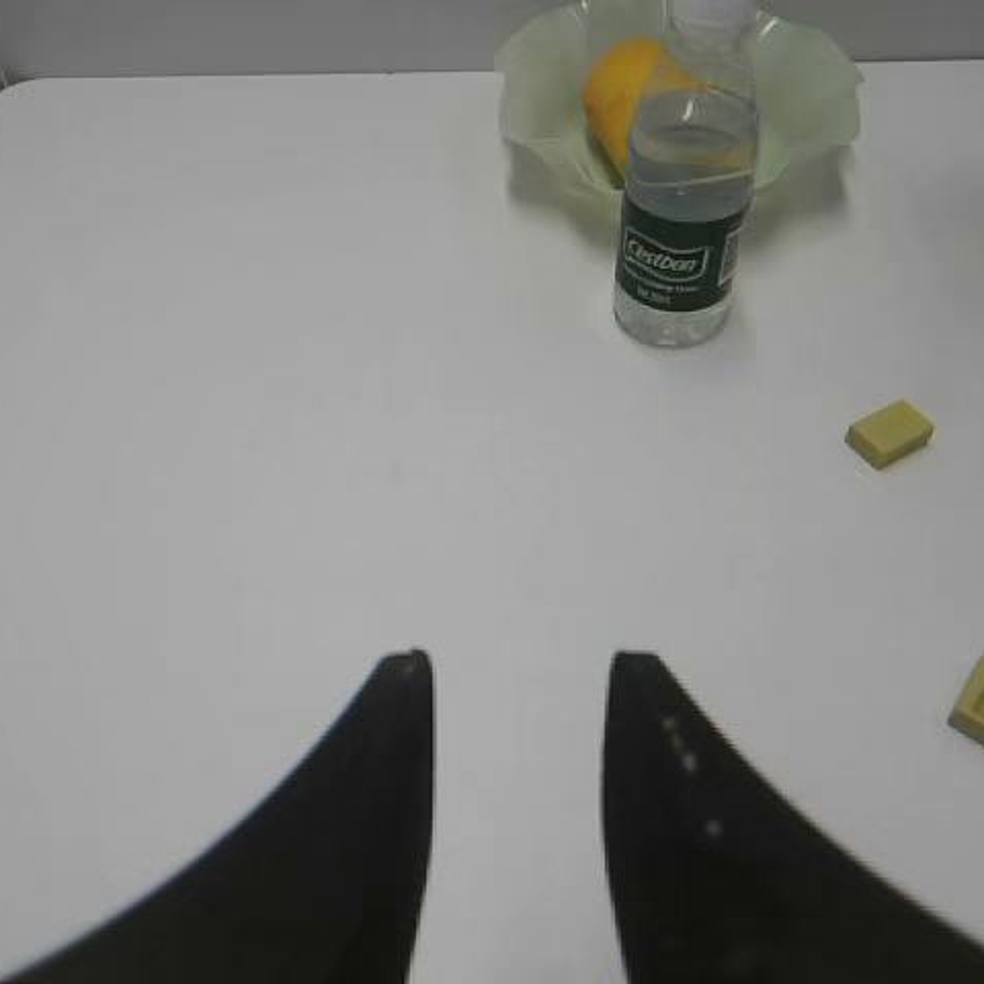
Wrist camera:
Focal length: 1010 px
Is a left pan the correct fix for the bottle at (695,117) being off-centre? -> no
Splitting the image down the middle and listing items per half, on which half's list, left or right, does the bottle at (695,117) not appear? -> left
